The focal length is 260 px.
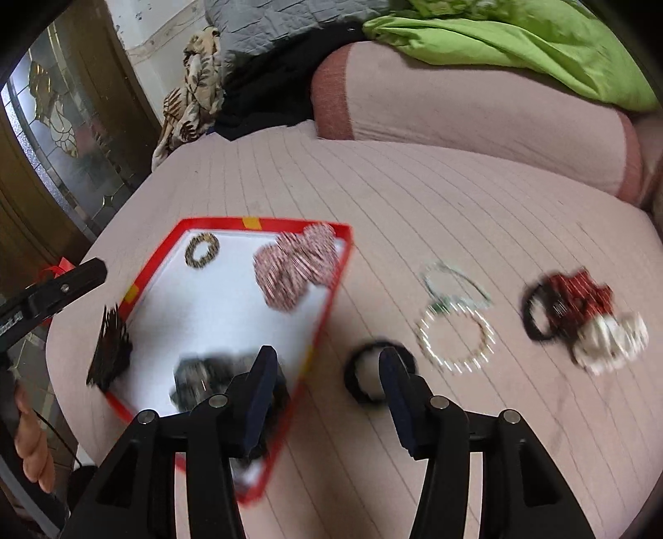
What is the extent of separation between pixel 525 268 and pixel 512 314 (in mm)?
63

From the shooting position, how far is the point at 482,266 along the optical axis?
22.5cm

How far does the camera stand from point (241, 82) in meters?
0.48

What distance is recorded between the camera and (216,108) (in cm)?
56.5

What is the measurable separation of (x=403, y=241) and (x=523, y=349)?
0.17m

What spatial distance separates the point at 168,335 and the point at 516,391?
343 mm

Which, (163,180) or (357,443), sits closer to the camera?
(357,443)

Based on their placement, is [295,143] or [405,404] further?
[295,143]

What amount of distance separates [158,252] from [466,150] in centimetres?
54.7

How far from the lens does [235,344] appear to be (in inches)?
8.71

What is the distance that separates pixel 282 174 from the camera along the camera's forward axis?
0.40 m

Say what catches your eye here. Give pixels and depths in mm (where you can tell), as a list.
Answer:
- green cloth (517, 46)
- pink bolster (475, 108): 311 mm
- thin green bangle (456, 281)
- silver beaded bracelet (456, 336)
- pink bed (414, 200): 295 mm
- black hair tie (365, 372)

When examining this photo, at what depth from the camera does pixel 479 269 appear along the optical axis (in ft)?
0.73

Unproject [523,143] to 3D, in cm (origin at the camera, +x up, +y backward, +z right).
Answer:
(26.3, -30.6, 36.3)

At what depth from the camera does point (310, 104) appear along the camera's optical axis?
487mm

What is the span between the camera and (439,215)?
27.3cm

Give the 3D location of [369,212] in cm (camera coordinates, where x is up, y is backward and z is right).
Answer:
(8.9, -29.7, 5.1)

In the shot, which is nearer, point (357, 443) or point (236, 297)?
point (357, 443)
